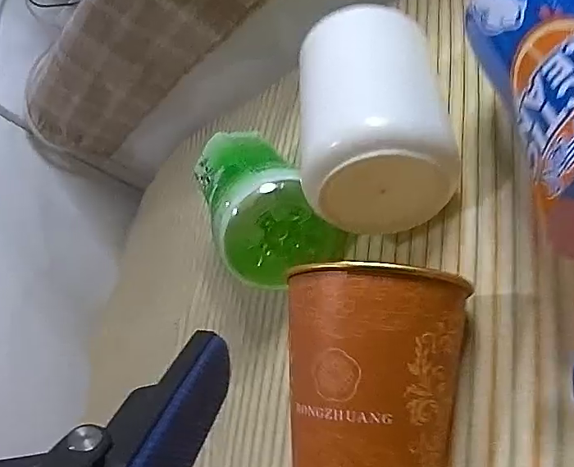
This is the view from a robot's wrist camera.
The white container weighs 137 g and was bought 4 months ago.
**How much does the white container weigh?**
137 g

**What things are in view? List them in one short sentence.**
There is an orange paper cup, a white cup-like container, a green see-through container, part of a bottle with a blue and orange label, a striped surface and a checked brown fabric.

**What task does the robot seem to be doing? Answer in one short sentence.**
It seems to be reaching in to pick up or move one of the containers.

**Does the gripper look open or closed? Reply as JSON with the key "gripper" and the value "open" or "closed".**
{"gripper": "open"}

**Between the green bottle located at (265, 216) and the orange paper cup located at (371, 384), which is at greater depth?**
The green bottle

